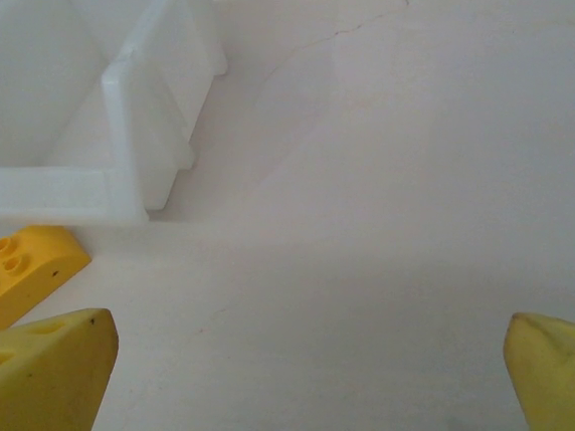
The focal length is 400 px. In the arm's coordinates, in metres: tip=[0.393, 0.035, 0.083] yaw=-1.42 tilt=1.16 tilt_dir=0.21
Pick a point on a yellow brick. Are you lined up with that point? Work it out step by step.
Yellow brick: pixel (21, 265)
Going straight down, the gripper lands at: (337, 397)
Gap right in the image ≈ -0.143 m
Gap up in the image ≈ 0.054 m
Image right, in the arm's axes = (cos(yaw), sin(yaw)) = (cos(-1.42), sin(-1.42)) = (0.150, -0.989)
Image up, in the arm's axes = (-sin(yaw), cos(yaw)) = (0.989, 0.150)
Move = gap right × image right + gap up × image up = -0.143 × (0.150, -0.989) + 0.054 × (0.989, 0.150) = (0.032, 0.150) m
Target = tip + move = (0.393, 0.035) + (0.032, 0.150) = (0.425, 0.185) m
Distance to move = √(0.032² + 0.150²) = 0.153 m
Lined up (within 0.02 m)? 0.153 ≥ 0.02, so no
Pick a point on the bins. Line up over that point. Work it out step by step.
Bins: pixel (87, 120)
Going straight down, the gripper lands at: (337, 397)
Gap right in the image ≈ -0.164 m
Gap up in the image ≈ 0.175 m
Image right, in the arm's axes = (cos(yaw), sin(yaw)) = (cos(-1.42), sin(-1.42)) = (0.150, -0.989)
Image up, in the arm's axes = (-sin(yaw), cos(yaw)) = (0.989, 0.150)
Move = gap right × image right + gap up × image up = -0.164 × (0.150, -0.989) + 0.175 × (0.989, 0.150) = (0.148, 0.188) m
Target = tip + move = (0.393, 0.035) + (0.148, 0.188) = (0.541, 0.223) m
Distance to move = √(0.148² + 0.188²) = 0.239 m
Lined up before the move (within 0.02 m)? 0.239 ≥ 0.02, so no
